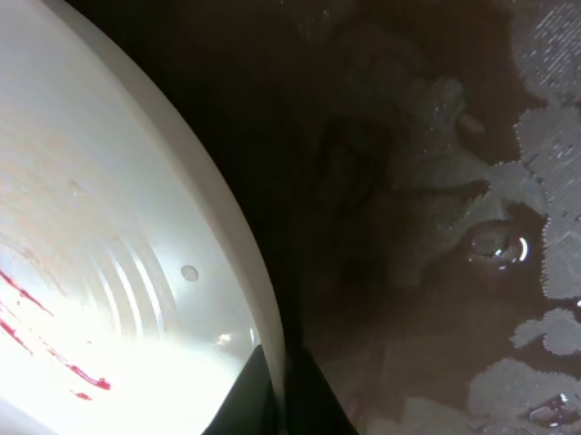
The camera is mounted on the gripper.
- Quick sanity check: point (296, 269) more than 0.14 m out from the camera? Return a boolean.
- False
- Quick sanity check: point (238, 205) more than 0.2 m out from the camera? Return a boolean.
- False
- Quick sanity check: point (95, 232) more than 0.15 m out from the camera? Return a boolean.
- False
